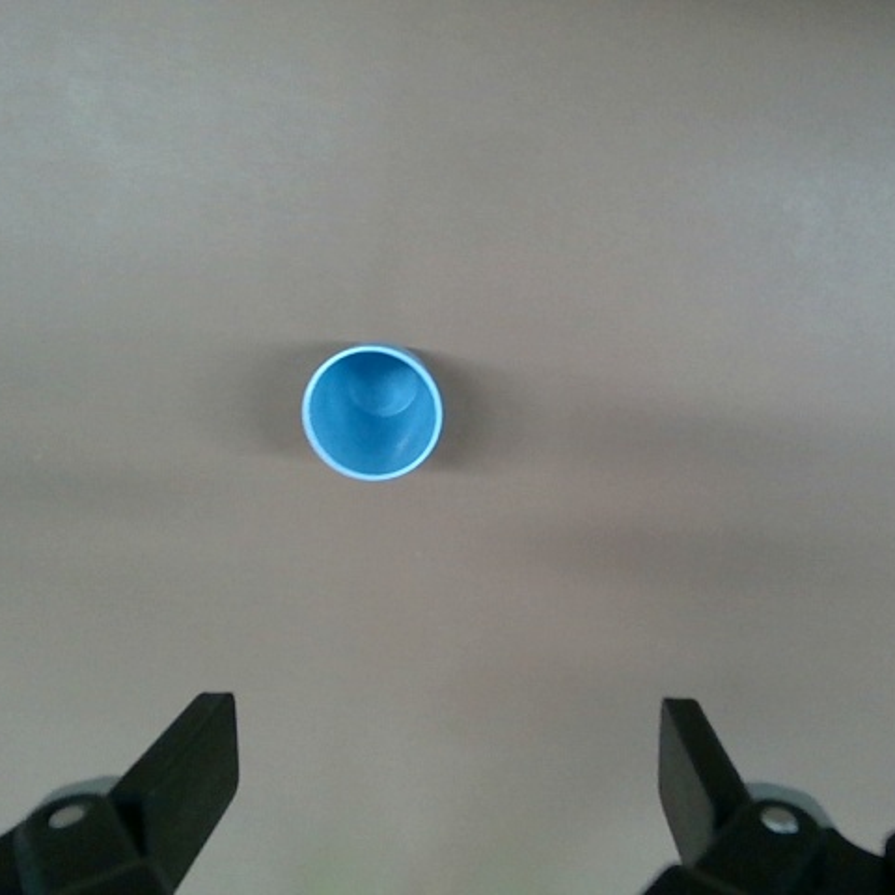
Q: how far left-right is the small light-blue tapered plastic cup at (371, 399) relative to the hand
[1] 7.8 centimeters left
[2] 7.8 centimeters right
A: 1
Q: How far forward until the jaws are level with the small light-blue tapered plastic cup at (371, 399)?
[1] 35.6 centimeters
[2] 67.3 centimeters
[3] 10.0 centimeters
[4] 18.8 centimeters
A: 1
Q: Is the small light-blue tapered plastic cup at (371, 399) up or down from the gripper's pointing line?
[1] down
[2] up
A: 2
